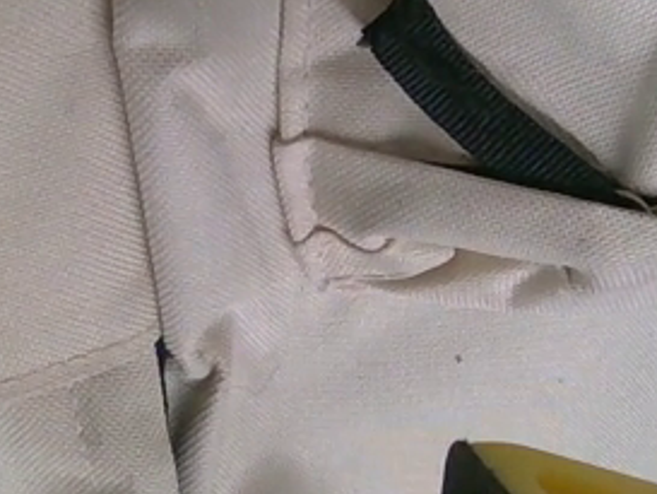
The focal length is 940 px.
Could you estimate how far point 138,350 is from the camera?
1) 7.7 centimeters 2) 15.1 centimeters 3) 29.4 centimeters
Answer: 2
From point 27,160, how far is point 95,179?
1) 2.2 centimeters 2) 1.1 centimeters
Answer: 2
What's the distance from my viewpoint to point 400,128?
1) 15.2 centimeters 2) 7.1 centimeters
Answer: 1
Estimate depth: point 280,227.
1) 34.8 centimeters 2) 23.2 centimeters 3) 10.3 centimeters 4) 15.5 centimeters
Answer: 4
